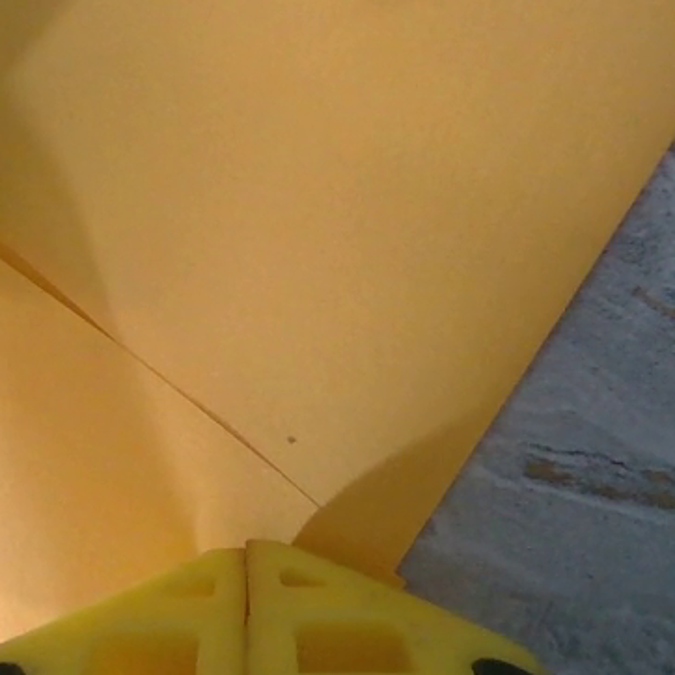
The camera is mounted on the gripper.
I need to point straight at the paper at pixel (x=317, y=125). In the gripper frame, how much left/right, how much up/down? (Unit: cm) 0.9 right, then 5.4 up
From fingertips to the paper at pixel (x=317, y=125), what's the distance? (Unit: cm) 5.8
